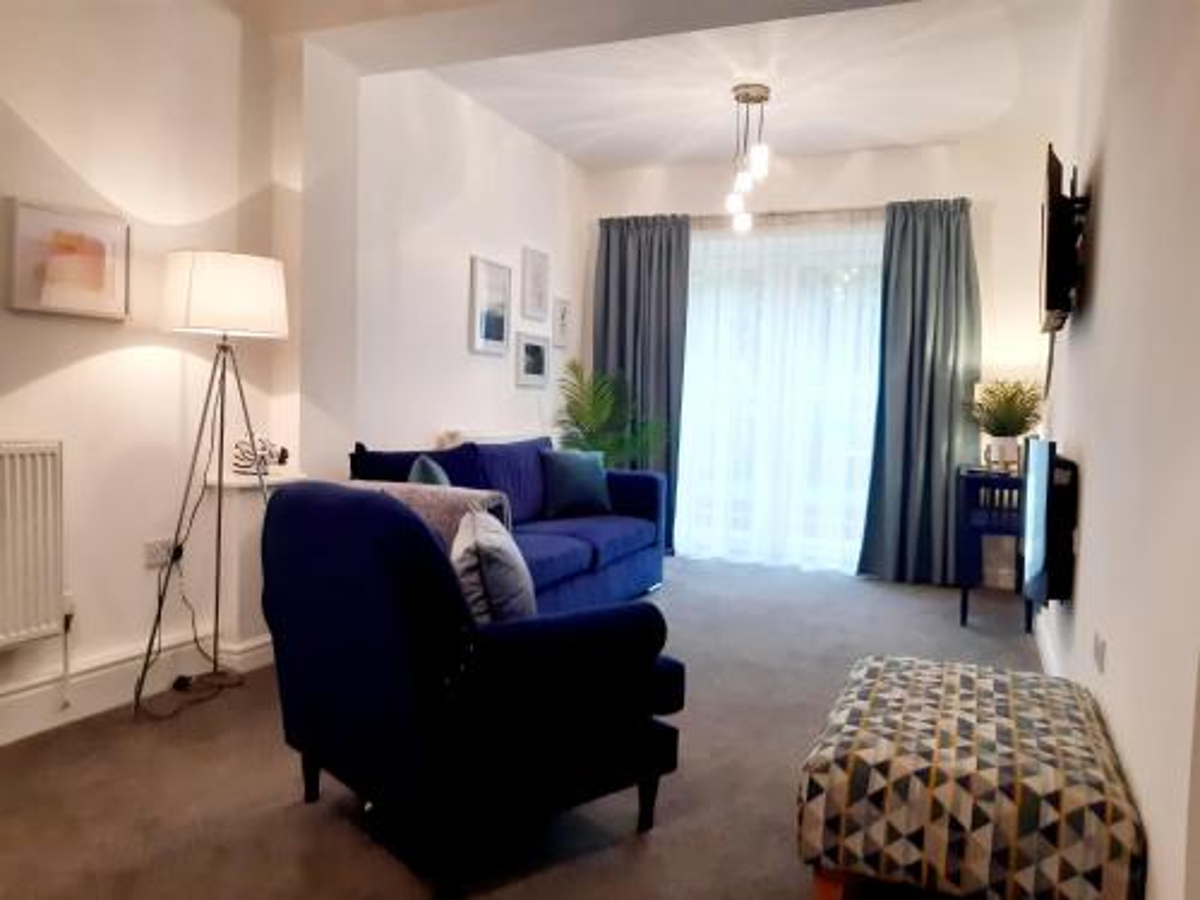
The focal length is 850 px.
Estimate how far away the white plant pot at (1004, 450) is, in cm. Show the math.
Endpoints: (984, 452), (1019, 452)
Actual size: about 20.1 cm
Size in pixels = 1019 - 984 = 35 px
Distance = focal length * actual size / size in pixels = 850 * 20.1 / 35 = 488.1 cm
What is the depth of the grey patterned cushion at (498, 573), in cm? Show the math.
Endpoints: (469, 511), (515, 620)
Actual size: about 27.2 cm
Size in pixels = sqrt((515 - 469)^2 + (620 - 511)^2) = 118 px
Distance = focal length * actual size / size in pixels = 850 * 27.2 / 118 = 195.9 cm
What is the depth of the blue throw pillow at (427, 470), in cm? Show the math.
Endpoints: (407, 480), (450, 480)
Actual size: about 18.1 cm
Size in pixels = 450 - 407 = 43 px
Distance = focal length * actual size / size in pixels = 850 * 18.1 / 43 = 357.8 cm
